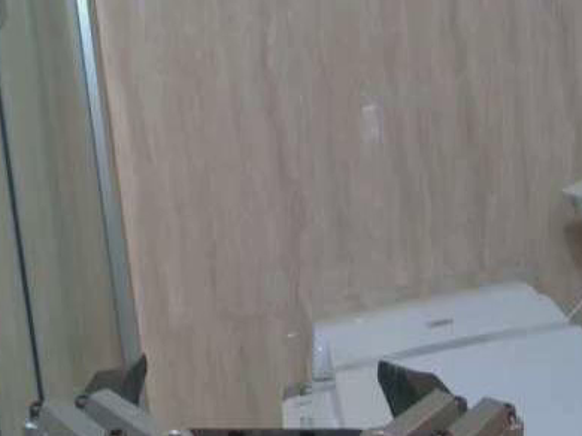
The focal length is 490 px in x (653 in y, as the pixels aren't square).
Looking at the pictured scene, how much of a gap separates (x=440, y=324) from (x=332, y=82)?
0.450 meters

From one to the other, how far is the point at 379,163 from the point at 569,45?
444mm

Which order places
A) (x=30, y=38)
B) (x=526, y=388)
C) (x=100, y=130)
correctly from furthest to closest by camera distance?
(x=100, y=130) > (x=30, y=38) > (x=526, y=388)

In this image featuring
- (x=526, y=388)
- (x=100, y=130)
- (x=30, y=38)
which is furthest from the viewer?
(x=100, y=130)

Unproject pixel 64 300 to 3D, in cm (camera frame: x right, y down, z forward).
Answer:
(-43.1, 11.7, 87.2)

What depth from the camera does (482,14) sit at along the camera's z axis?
3.540ft

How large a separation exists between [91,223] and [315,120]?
0.514m

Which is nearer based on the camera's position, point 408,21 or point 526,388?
point 526,388

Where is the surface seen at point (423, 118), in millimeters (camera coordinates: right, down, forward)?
(281, -163, 1089)

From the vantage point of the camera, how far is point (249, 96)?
106.2 cm

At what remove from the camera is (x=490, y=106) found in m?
1.096

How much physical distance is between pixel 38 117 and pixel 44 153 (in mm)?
52

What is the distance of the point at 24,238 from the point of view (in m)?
0.744

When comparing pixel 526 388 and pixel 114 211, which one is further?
pixel 114 211

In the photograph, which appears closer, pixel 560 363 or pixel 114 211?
pixel 560 363

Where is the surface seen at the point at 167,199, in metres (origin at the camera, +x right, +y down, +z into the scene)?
(-0.284, -0.032, 1.068)

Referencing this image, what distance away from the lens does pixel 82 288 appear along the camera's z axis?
3.118 feet

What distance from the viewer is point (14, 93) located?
77.7 centimetres

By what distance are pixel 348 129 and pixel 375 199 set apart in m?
0.131

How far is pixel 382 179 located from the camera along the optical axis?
1.092m

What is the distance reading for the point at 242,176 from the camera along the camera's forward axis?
3.518 feet

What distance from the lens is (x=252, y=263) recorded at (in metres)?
1.082

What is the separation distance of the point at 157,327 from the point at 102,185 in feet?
0.887
